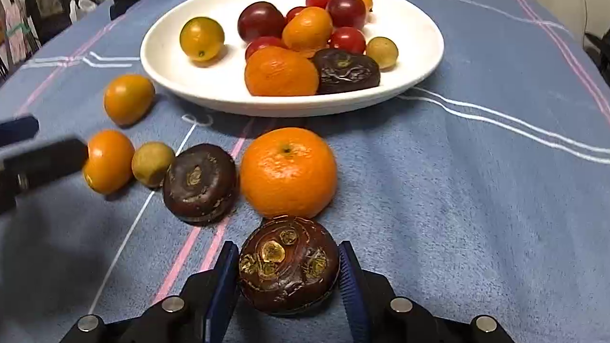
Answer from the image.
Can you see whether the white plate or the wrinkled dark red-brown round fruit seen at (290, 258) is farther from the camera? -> My answer is the white plate.
